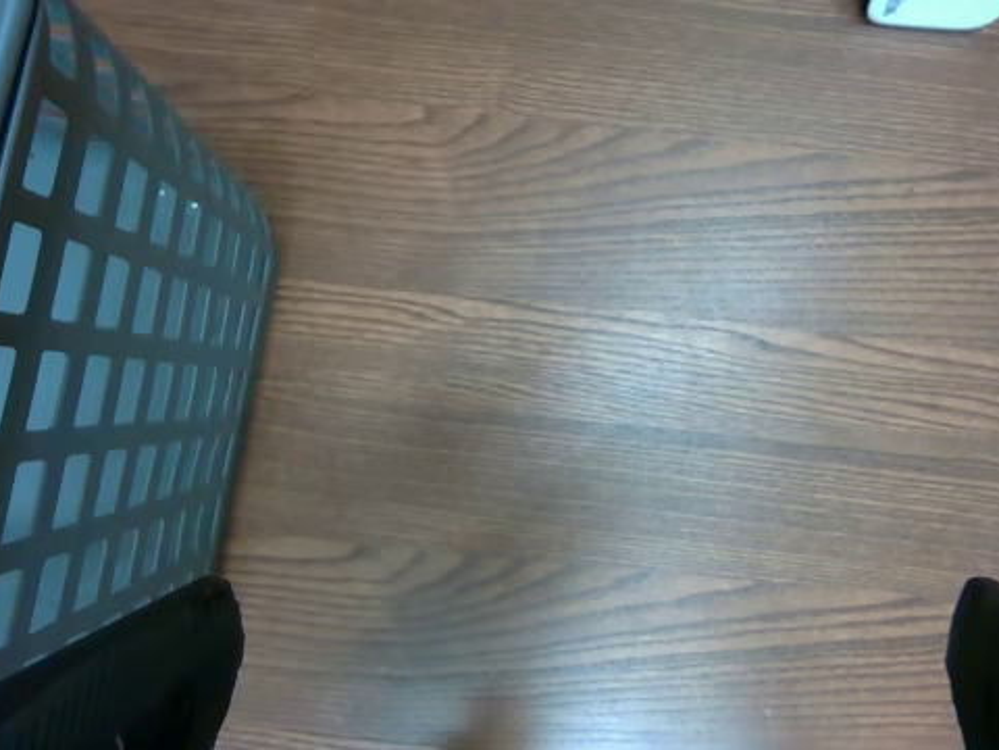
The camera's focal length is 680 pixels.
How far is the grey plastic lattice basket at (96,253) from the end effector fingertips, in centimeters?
23
